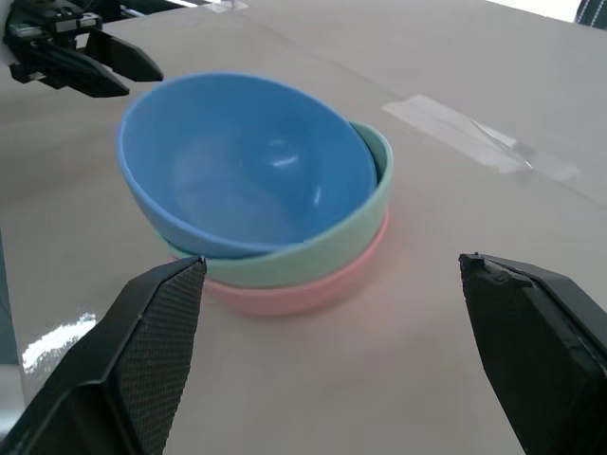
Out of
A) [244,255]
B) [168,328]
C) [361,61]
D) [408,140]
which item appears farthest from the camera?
[361,61]

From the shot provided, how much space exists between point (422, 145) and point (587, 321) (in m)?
0.313

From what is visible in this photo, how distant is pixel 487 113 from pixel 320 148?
24.4cm

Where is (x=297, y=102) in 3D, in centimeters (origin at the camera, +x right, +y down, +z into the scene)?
(-0.1, -8.2, 24.7)

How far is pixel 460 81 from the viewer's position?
1.464ft

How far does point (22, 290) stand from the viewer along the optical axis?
0.250m

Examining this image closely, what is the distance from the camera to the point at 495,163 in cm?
33.1

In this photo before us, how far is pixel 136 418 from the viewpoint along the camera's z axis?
0.061 m

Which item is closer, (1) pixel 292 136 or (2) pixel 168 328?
(2) pixel 168 328

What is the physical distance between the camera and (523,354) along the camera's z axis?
0.071 m

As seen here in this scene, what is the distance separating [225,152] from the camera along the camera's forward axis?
257mm

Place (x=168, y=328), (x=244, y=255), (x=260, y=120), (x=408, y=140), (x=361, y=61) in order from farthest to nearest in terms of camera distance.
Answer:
1. (x=361, y=61)
2. (x=408, y=140)
3. (x=260, y=120)
4. (x=244, y=255)
5. (x=168, y=328)

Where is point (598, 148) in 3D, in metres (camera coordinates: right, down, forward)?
(0.279, -0.074, 0.344)

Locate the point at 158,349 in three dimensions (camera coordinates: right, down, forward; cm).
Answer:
(-2.6, 2.3, 7.0)

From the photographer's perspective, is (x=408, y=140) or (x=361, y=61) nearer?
(x=408, y=140)

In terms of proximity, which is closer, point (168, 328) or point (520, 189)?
point (168, 328)

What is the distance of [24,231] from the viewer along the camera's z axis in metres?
0.286

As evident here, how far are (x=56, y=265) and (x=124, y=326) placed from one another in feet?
0.805

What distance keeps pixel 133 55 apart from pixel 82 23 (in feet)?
0.144

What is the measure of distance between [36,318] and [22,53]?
0.645ft

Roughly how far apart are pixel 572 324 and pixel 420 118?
36.0 cm

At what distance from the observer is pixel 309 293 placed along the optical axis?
0.204 metres

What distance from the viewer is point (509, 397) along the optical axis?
2.99 inches
